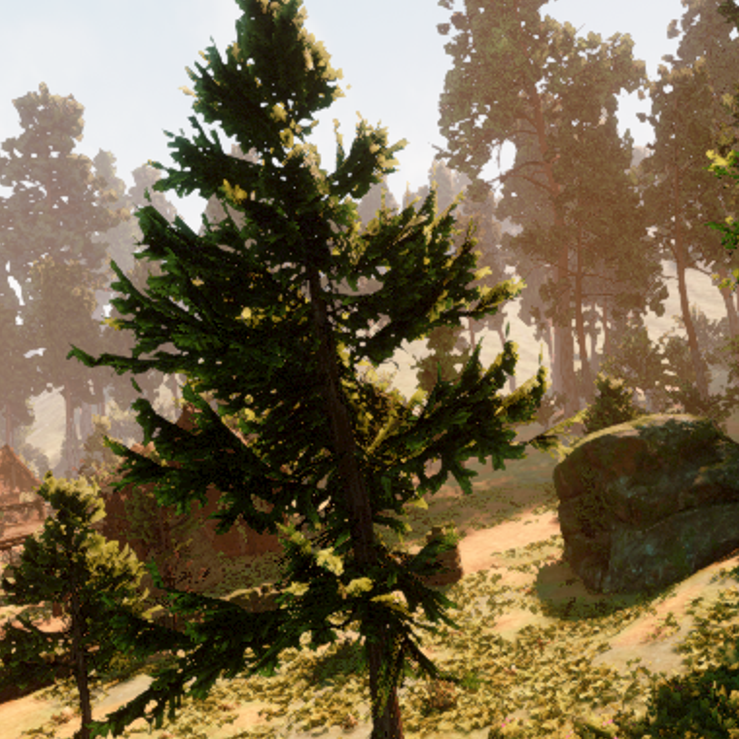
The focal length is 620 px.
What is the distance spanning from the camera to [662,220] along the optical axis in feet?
150

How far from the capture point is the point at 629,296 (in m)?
47.6

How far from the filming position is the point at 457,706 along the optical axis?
13875 mm

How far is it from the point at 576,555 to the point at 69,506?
50.7 ft

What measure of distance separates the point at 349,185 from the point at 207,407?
4.45 m

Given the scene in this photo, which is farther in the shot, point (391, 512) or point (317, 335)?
point (391, 512)

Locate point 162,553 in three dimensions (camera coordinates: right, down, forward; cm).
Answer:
(-833, 753, 2718)

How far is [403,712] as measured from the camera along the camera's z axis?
1425 cm

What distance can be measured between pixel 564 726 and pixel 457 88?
5108cm

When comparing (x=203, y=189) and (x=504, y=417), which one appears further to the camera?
(x=203, y=189)

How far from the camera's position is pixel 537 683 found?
14.0 metres

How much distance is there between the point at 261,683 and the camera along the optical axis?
1745 cm

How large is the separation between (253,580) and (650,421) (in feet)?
62.4

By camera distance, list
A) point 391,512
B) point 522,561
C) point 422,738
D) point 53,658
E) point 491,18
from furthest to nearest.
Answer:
point 491,18, point 391,512, point 522,561, point 53,658, point 422,738

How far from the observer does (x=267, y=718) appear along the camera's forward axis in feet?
49.5

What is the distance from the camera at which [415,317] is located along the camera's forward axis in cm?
974

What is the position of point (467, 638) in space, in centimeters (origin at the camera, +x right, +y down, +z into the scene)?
(288, 765, 1772)

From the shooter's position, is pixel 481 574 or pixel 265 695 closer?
pixel 265 695

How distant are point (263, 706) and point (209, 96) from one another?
1398cm

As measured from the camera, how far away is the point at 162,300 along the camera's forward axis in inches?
429

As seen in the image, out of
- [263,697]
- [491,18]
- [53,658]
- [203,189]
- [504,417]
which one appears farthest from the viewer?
[491,18]

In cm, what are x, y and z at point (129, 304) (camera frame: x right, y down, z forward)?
(-336, -95, 940)

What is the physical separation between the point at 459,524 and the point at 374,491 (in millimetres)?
22158
